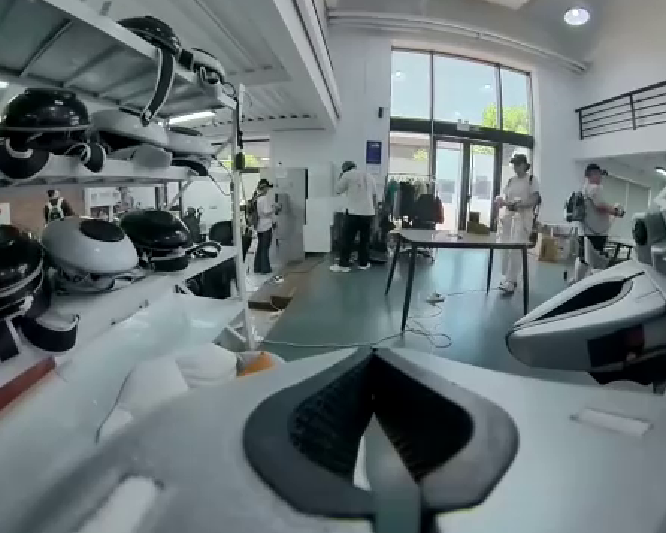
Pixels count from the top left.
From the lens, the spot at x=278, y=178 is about 3.85 m away.
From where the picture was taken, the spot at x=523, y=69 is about 2.76 m away.
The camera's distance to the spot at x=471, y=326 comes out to 1.67 m.
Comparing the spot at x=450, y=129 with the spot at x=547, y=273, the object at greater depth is the spot at x=450, y=129.
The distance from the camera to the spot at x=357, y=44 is 3.14 m.
